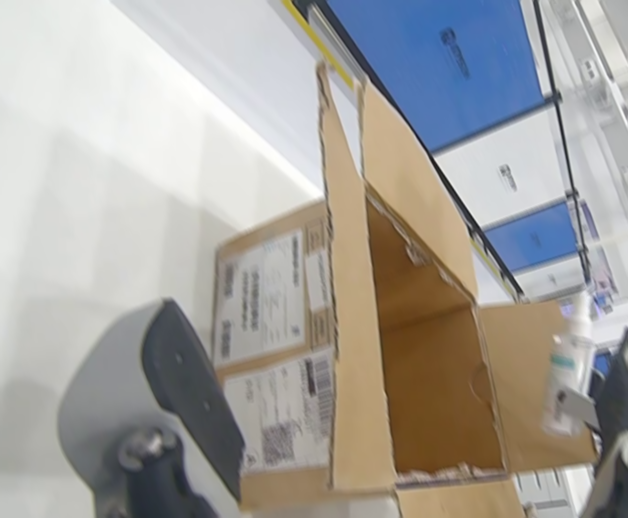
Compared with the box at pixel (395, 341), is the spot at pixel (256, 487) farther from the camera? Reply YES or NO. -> NO
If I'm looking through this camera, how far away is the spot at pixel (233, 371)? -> Estimated at 36.2 centimeters.
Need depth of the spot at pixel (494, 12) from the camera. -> Its depth is about 233.6 centimeters.
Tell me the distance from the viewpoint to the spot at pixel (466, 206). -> Maybe 380.9 centimeters.
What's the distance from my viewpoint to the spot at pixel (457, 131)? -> About 308.4 centimeters.
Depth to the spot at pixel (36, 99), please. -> Maybe 35.3 centimeters.
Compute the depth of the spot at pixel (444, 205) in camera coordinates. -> 54.6 centimeters from the camera.
